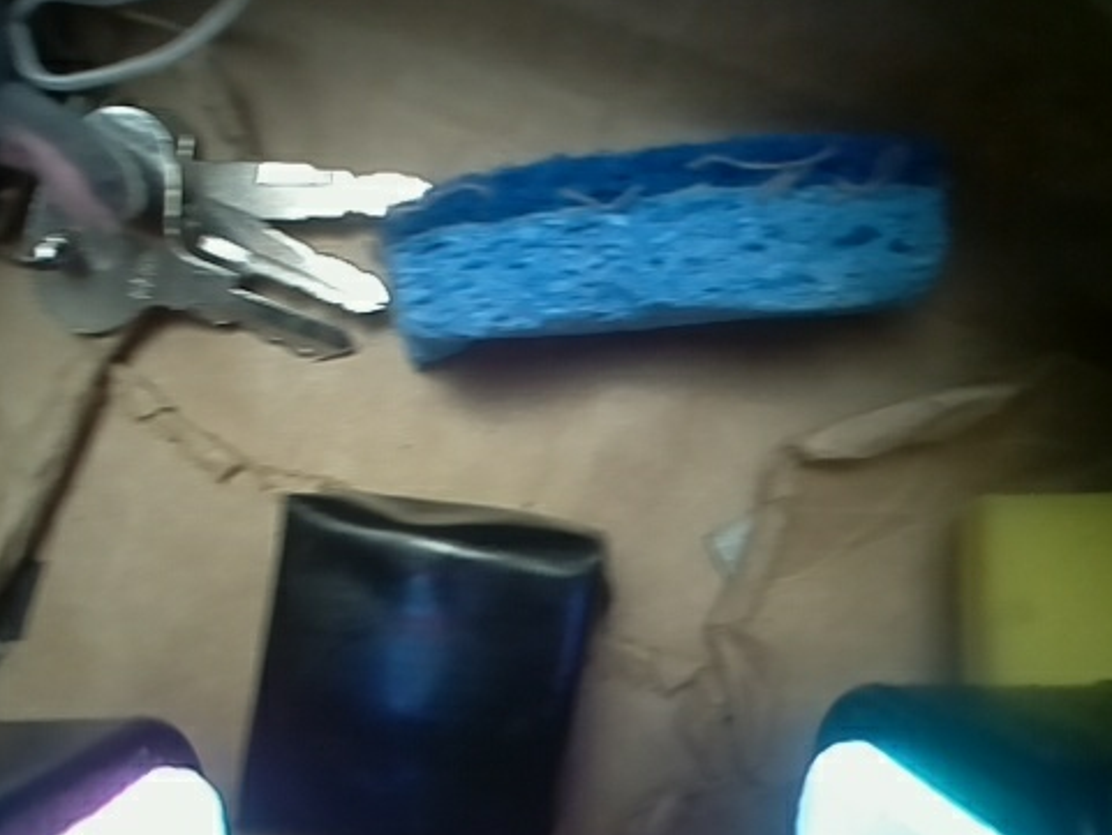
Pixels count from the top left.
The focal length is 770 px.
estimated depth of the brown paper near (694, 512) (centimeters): 11.2
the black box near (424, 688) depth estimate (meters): 0.092
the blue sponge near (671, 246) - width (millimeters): 21
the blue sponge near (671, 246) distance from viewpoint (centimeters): 8.8
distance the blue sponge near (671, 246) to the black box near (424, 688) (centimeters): 6.0
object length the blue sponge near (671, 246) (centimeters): 6.7
